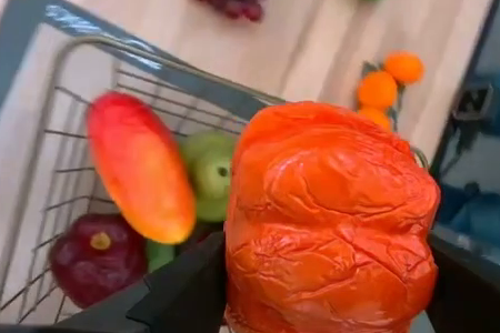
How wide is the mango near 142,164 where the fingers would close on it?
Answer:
The true width of the mango near 142,164 is 0.054 m.
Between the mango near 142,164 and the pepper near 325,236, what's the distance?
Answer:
The Euclidean distance from the mango near 142,164 to the pepper near 325,236 measures 0.190 m.
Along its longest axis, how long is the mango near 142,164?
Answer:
The estimated length of the mango near 142,164 is 0.118 m.
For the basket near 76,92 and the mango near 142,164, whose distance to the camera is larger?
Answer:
Ranking the basket near 76,92 and the mango near 142,164 by depth, the farther comes out as the basket.
